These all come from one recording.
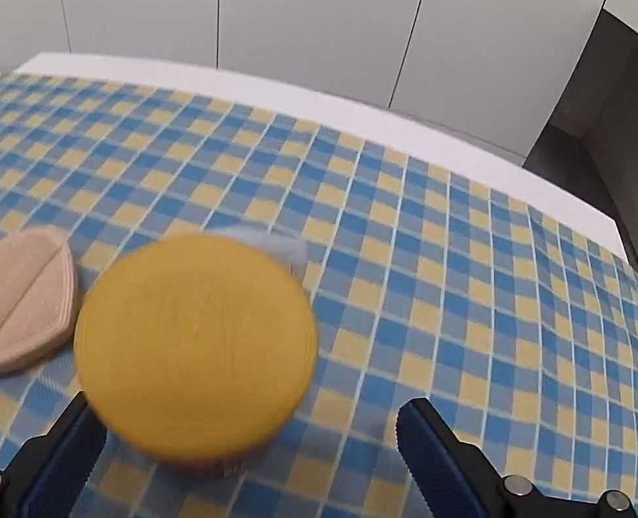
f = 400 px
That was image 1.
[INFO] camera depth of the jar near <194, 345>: 8.3 centimeters
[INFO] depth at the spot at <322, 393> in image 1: 14.5 centimeters
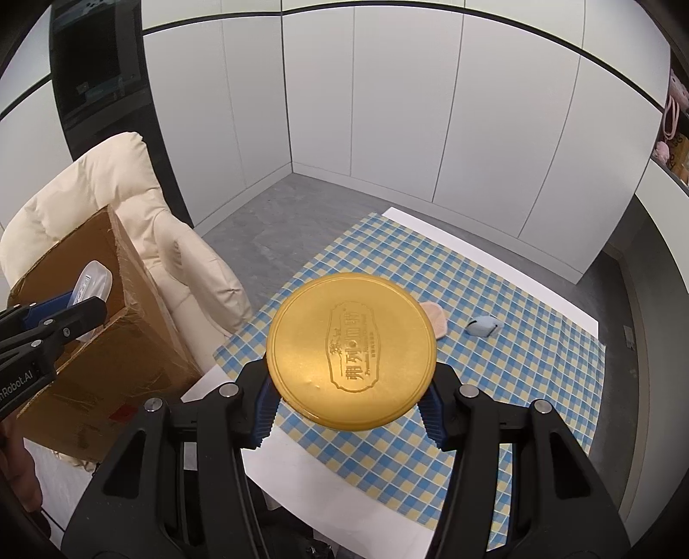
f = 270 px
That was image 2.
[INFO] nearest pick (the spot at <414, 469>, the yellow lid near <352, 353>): the yellow lid near <352, 353>
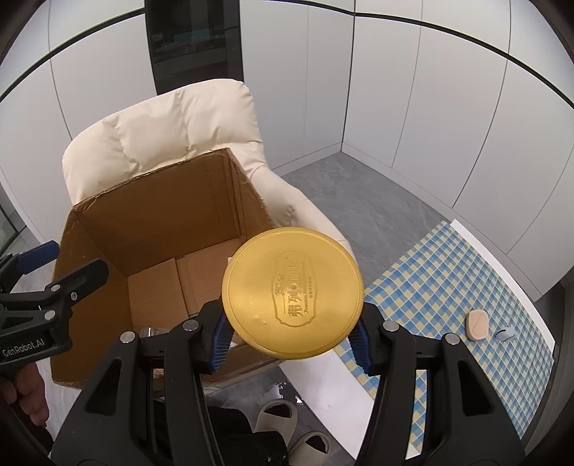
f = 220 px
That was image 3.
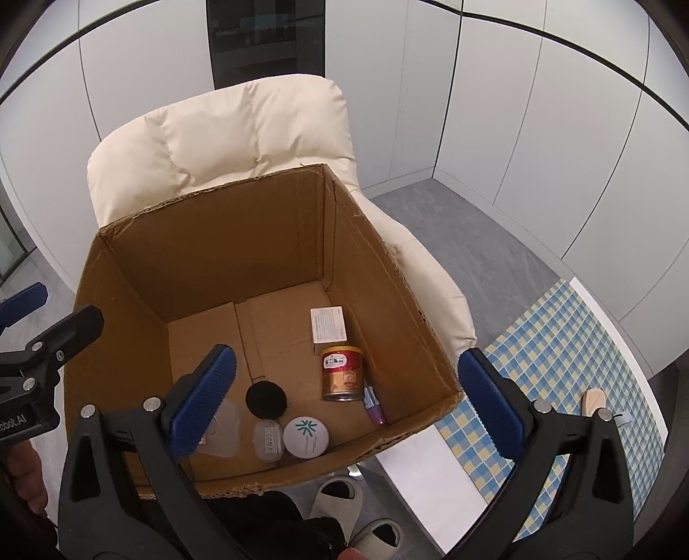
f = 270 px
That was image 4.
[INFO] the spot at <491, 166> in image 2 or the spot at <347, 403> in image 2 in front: the spot at <347, 403> in image 2
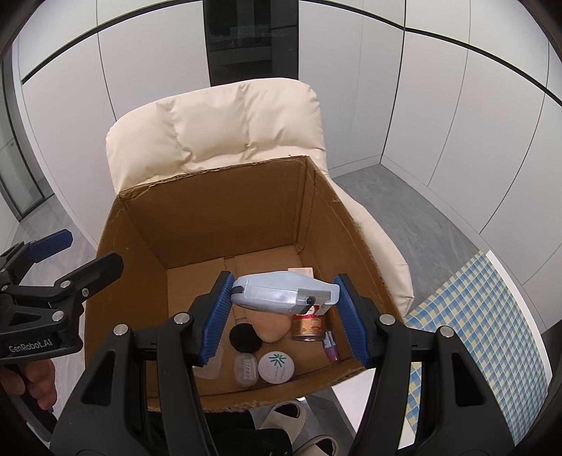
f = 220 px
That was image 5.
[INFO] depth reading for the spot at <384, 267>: 31.3 centimeters
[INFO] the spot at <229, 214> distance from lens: 34.6 centimeters
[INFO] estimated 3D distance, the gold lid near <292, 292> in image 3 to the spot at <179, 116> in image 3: 52.0 centimeters
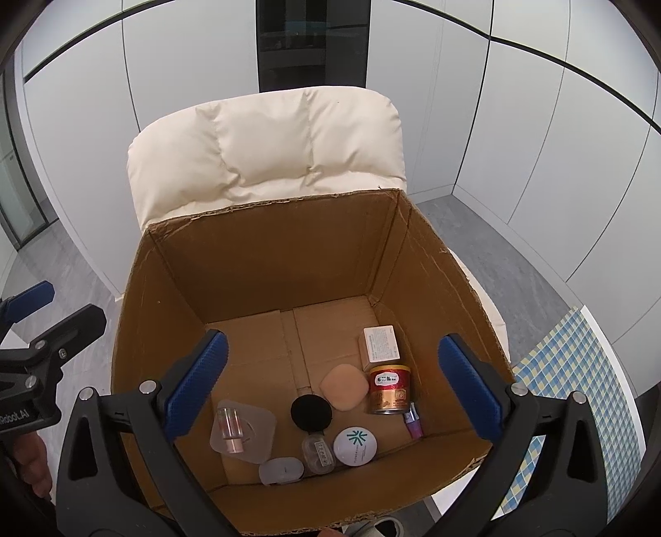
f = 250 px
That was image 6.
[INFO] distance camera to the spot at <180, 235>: 24.1 centimeters
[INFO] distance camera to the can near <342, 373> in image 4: 30.2 centimeters
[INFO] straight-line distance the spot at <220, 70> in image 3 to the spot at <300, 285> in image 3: 93.7 centimeters
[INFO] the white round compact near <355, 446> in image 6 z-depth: 25.8 centimeters
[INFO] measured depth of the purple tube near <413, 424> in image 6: 28.6 centimeters
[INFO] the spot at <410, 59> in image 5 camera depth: 84.2 centimeters
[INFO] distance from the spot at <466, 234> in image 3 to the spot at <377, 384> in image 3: 42.9 centimeters
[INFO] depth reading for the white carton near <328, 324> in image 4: 34.2 centimeters
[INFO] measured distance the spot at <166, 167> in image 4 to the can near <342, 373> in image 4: 44.0 centimeters
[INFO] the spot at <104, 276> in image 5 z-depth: 9.4 centimeters
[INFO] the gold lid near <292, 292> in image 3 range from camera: 8.3 centimeters
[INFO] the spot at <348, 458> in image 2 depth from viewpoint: 25.3 centimeters
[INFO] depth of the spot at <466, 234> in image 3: 42.9 centimeters
